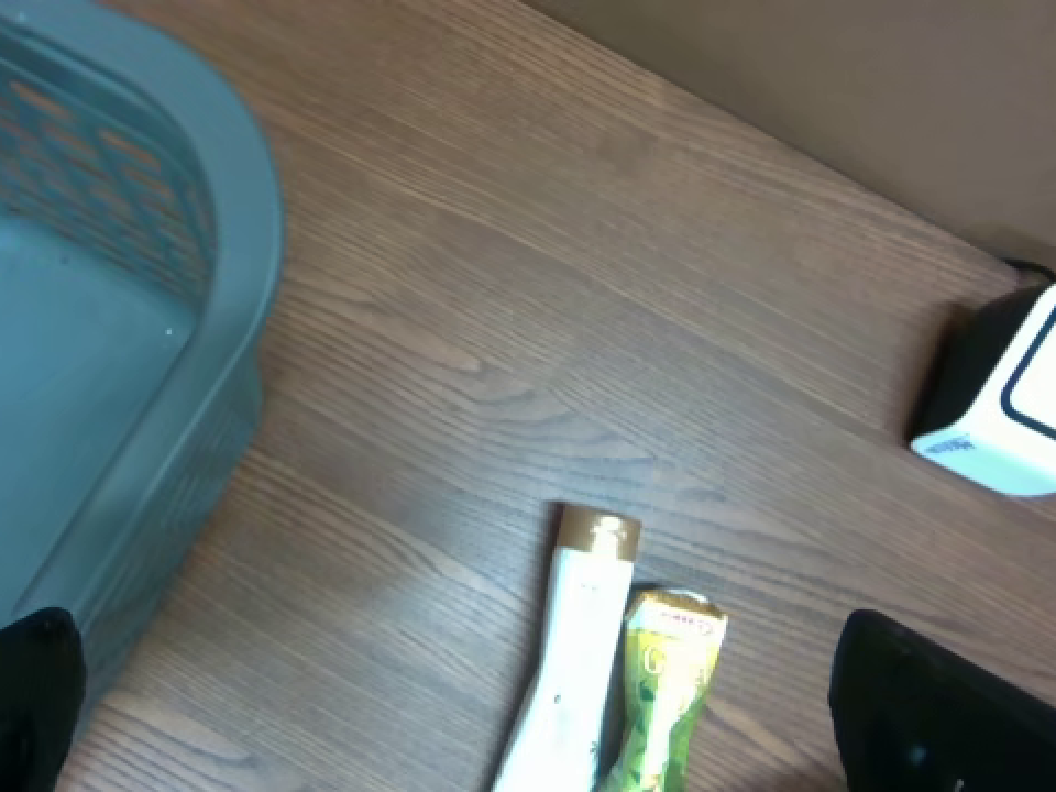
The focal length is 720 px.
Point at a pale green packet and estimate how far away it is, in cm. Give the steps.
Location: (674, 625)
Opposite edges: (623, 688), (702, 700)
Size in the image = sqrt((702 - 623)^2 + (700 - 688)^2) = 80 px
Real size: about 4.5 cm
Distance from the camera = focal length * real size / size in the image = 720 * 4.5 / 80 = 40.5 cm
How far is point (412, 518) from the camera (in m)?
0.46
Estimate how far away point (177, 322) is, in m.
0.45
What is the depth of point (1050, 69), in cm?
38.3
